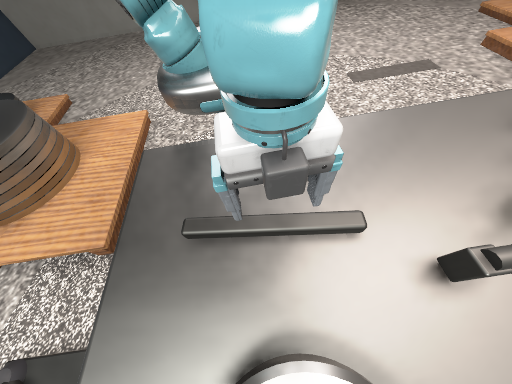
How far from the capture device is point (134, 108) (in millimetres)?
2087

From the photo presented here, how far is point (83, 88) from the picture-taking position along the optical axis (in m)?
2.467

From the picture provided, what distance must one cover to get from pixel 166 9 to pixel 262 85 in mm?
569

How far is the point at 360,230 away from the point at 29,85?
446.4cm

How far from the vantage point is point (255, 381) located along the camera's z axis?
205 mm

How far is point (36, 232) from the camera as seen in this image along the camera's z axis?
1187 mm

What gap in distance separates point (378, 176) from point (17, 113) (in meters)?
2.041

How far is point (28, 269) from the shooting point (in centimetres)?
119.8

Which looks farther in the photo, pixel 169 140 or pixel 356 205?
pixel 169 140

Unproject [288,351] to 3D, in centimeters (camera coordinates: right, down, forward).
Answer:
(4.4, 21.5, 25.2)

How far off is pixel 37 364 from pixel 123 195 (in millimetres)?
910

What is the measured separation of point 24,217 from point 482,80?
3922 mm

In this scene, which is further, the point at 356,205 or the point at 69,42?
the point at 69,42

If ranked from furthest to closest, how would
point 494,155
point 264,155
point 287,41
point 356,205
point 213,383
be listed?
1. point 494,155
2. point 356,205
3. point 213,383
4. point 264,155
5. point 287,41

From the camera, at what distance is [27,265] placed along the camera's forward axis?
121.3 centimetres

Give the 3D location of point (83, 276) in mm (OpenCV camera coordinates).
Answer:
(-1053, 516, 1139)

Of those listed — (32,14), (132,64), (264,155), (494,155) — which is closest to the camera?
(264,155)

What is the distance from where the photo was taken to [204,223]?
332 mm

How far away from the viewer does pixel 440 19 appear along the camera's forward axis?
2520mm

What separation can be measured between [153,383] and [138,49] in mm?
4146

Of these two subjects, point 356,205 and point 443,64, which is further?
point 443,64

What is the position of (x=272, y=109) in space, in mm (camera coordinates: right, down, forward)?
(9, -45, 102)

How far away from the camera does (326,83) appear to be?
0.111m
